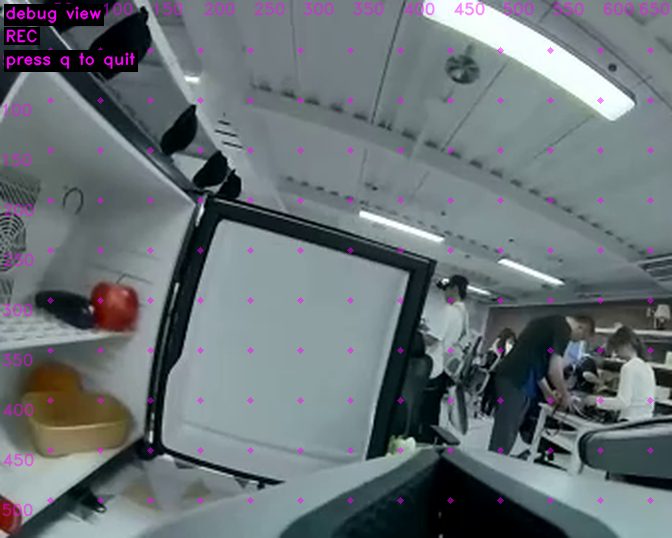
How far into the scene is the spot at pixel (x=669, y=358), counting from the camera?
1.97 m

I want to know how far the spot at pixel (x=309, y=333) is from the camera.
0.51 m

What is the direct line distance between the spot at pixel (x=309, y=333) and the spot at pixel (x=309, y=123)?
2.77 m

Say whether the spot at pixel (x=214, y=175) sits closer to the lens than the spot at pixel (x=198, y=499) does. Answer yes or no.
no

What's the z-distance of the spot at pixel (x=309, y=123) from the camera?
2.84 m

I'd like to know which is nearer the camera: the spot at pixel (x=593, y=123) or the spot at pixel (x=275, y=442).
the spot at pixel (x=275, y=442)

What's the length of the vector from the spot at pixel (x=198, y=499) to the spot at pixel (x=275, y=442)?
0.17 m

